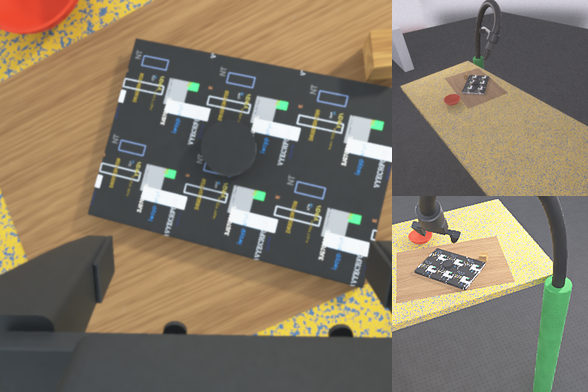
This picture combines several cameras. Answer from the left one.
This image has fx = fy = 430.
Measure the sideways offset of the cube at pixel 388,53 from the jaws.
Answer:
Right by 11.3 centimeters
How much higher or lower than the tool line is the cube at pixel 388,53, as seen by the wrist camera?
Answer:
Up by 5.7 centimeters
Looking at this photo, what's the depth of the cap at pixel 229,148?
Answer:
31.3 centimeters
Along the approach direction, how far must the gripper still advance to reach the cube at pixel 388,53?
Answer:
18.9 centimeters
